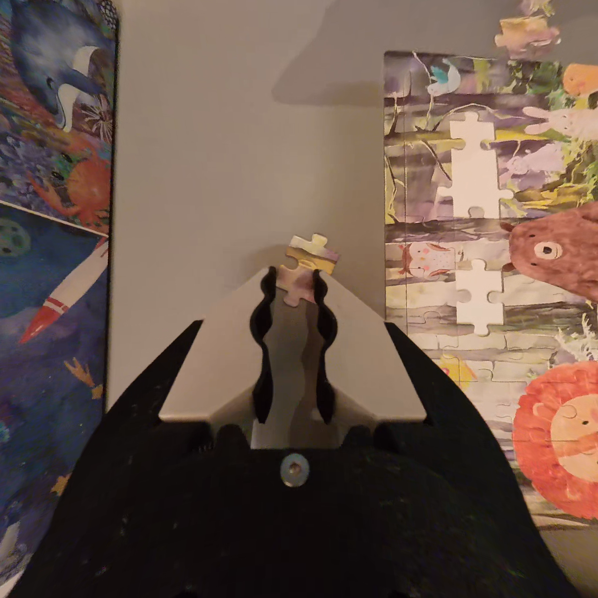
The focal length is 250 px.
Work out which of the spot at pixel [588, 414] and the spot at pixel [432, 444] is closer to the camera. Reply in plain English.
Pretty sure it's the spot at pixel [432, 444].
How far apart, point to point, are the spot at pixel [270, 6] and the spot at pixel [336, 311]? A rough figure will do. Reply in plain English.
Just about 22 cm.
From this vantage point, how far off is the spot at pixel [270, 6]? A rough figure will do. Reply in plain English.
Roughly 17 cm from the viewpoint.
Where along the depth axis is the spot at pixel [22, 6], counting from the camera? A rough figure will do. Reply in plain English.
11 cm from the camera.
what depth is the spot at pixel [488, 473] at
A rough figure will do. Reply in plain English.
I'd say 5 cm.
the depth at the spot at pixel [475, 394]? A rough figure will do. Reply in plain English.
I'd say 15 cm.
What is the Euclidean distance between the spot at pixel [22, 6] and the spot at pixel [432, 444]? A rough figure will do. Reply in plain English.
I'd say 24 cm.
